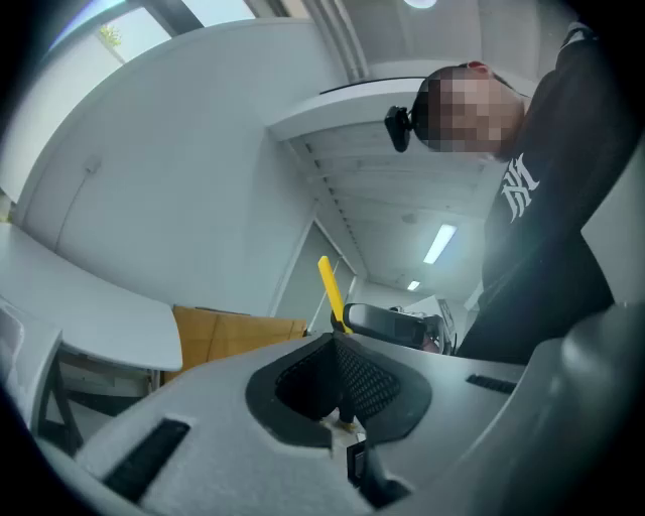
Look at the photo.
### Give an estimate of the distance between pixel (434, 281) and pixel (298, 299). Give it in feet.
~12 feet

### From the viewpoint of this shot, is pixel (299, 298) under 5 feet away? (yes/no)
no

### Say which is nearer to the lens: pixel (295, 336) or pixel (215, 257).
pixel (215, 257)

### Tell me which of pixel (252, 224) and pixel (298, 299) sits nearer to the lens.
pixel (252, 224)

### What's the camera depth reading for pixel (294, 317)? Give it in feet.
~9 feet

